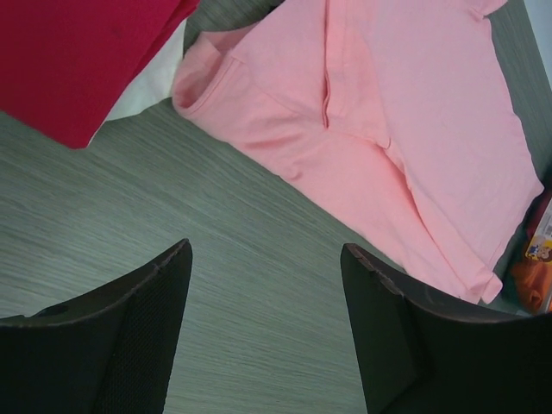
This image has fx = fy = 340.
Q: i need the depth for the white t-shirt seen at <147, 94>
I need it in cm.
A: about 21.3 cm
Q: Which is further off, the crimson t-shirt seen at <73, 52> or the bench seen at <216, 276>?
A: the bench
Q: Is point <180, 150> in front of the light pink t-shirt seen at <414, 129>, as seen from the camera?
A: yes
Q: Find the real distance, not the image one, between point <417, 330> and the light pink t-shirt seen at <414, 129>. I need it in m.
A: about 0.367 m
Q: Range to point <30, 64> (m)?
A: about 0.141 m
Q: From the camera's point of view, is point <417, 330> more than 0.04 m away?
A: yes
